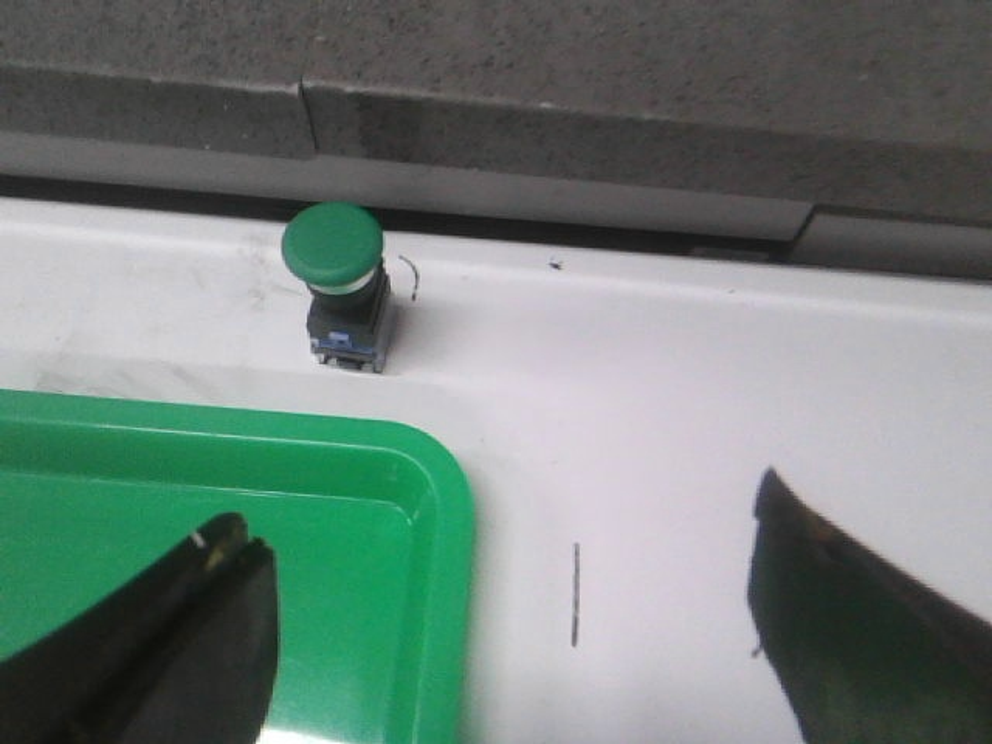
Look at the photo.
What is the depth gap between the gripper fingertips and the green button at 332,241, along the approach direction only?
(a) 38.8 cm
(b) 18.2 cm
b
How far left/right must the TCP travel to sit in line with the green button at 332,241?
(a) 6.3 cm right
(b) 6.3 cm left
b
